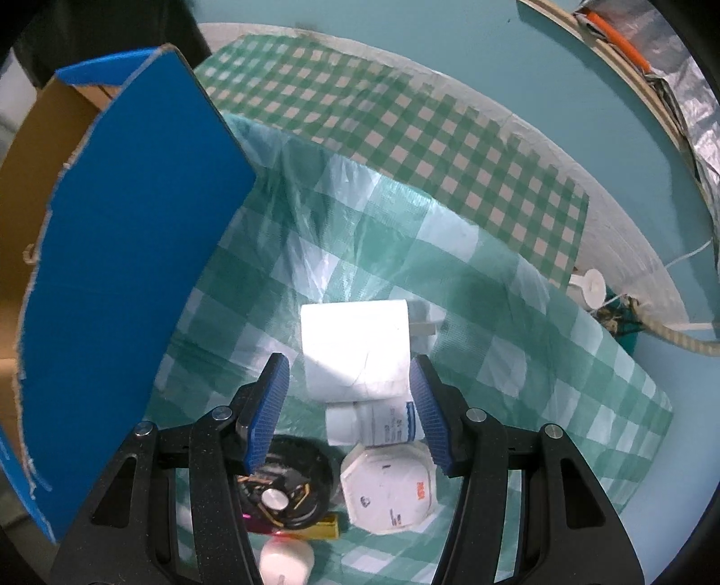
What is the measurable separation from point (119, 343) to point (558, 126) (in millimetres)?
754

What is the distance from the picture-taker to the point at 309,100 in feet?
1.772

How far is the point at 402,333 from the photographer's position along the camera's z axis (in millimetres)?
124

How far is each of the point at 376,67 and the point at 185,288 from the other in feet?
2.231

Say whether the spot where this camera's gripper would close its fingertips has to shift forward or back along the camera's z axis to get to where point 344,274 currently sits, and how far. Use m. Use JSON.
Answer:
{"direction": "forward", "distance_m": 0.024}

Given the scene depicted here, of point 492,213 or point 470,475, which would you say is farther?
point 492,213

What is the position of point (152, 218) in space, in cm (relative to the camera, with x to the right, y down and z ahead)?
(-8.5, -3.1, 9.5)

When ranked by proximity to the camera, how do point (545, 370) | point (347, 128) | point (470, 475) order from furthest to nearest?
point (347, 128) → point (545, 370) → point (470, 475)

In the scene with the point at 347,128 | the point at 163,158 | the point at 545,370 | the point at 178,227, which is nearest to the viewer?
the point at 163,158

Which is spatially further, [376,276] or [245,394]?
[376,276]

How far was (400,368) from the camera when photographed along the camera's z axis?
12.3 centimetres

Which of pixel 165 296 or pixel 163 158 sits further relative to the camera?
pixel 165 296

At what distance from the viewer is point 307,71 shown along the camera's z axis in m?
0.546

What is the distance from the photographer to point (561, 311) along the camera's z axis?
0.147 meters

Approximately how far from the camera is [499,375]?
0.146m

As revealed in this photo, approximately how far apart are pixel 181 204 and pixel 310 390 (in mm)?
107

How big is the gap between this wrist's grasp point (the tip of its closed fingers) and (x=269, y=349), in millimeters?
51

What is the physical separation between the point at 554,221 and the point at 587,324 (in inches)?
18.86

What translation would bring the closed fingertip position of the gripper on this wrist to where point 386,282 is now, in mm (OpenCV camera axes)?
(20, -41, 23)

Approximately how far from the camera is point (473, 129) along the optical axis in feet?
1.654

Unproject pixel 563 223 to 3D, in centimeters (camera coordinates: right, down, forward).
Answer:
(48.8, -15.4, 47.8)

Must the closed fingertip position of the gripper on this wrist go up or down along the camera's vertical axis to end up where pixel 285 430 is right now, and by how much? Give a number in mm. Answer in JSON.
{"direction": "down", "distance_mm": 46}

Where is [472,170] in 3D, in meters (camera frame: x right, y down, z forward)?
(0.262, -0.256, 0.508)

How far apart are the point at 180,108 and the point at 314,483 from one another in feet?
0.592

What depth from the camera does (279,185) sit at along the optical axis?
0.159m

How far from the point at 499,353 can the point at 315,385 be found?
109 millimetres

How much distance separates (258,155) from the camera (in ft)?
0.528
